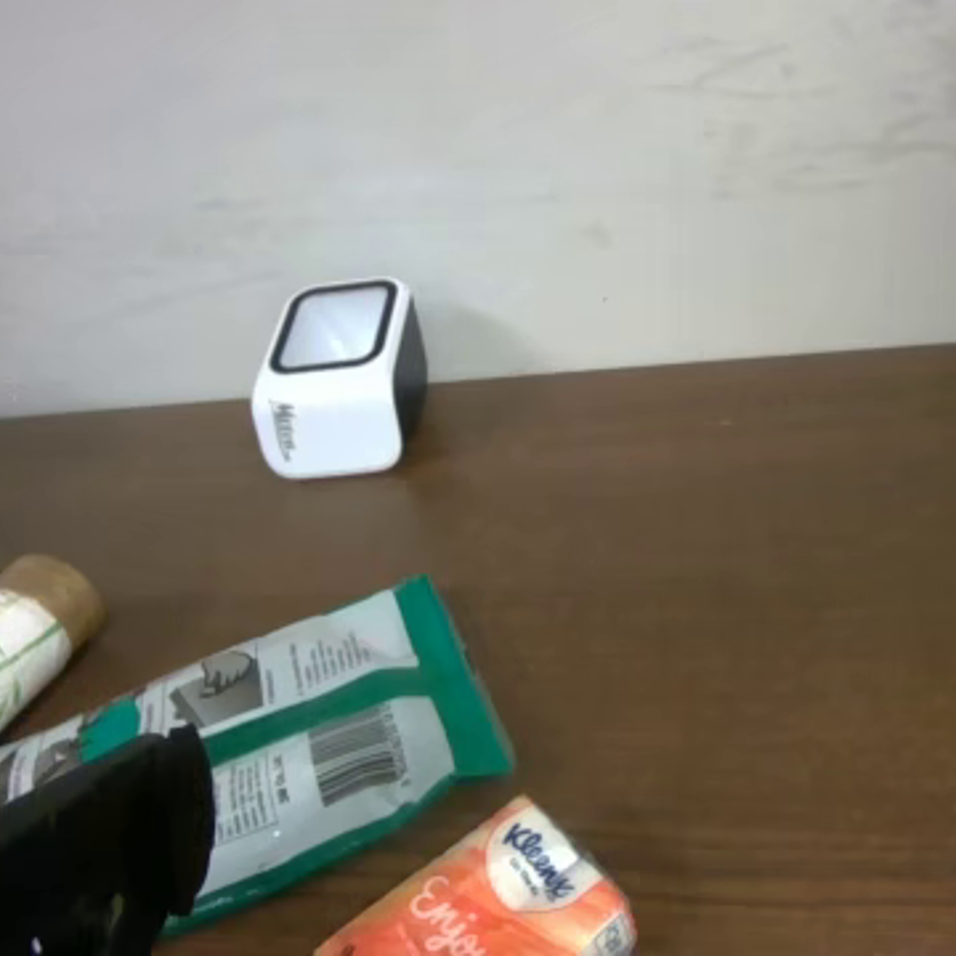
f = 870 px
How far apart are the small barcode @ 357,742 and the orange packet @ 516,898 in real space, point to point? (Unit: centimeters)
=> About 10.9 cm
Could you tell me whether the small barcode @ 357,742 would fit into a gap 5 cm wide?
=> Yes
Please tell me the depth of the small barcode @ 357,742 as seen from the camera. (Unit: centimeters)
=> About 31.7 cm
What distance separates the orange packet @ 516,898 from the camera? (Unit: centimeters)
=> About 23.3 cm
